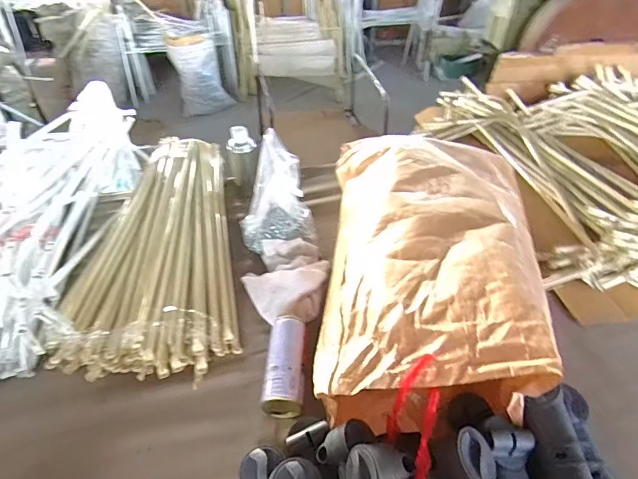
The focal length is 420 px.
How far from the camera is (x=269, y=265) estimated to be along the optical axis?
900 mm

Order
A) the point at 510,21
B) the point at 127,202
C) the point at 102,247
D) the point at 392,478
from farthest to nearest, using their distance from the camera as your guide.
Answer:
the point at 510,21, the point at 127,202, the point at 102,247, the point at 392,478

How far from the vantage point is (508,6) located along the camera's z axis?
1.501 meters

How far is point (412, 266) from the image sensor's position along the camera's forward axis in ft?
2.027

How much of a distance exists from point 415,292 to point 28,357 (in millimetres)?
634

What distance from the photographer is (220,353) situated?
75.6cm

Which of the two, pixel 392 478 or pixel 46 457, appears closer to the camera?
pixel 392 478

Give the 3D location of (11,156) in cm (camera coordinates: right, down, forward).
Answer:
(-84.5, -22.7, 114.8)

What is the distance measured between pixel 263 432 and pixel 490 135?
3.504ft

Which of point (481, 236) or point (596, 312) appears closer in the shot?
point (481, 236)

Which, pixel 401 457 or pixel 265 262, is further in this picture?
pixel 265 262

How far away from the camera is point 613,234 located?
82.5 cm

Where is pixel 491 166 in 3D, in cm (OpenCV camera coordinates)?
(38.2, -16.2, 92.4)

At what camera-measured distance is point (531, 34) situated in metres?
1.381

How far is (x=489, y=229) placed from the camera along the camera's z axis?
0.652 meters

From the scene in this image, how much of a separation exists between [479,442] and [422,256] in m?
0.256

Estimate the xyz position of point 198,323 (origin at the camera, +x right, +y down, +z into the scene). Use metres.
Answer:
(-0.222, 0.155, 0.770)

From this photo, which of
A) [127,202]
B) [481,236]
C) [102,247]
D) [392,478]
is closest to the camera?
[392,478]

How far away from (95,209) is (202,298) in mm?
483

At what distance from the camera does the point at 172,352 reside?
72.2cm

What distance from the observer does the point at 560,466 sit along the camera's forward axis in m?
0.523

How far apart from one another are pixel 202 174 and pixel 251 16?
1.840m

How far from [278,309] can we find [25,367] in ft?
1.420
